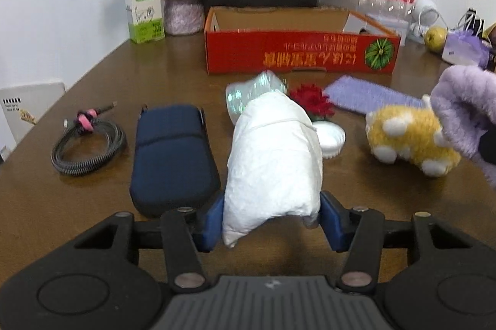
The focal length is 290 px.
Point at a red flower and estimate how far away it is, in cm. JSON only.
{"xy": [312, 102], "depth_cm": 31.8}
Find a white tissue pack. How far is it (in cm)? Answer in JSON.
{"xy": [275, 155], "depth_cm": 13.4}
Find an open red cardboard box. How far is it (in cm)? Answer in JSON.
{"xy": [302, 56], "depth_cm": 44.2}
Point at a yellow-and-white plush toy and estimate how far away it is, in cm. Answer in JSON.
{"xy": [409, 140], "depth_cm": 23.2}
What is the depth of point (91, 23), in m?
0.717
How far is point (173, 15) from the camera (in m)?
0.629
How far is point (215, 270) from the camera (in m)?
0.171
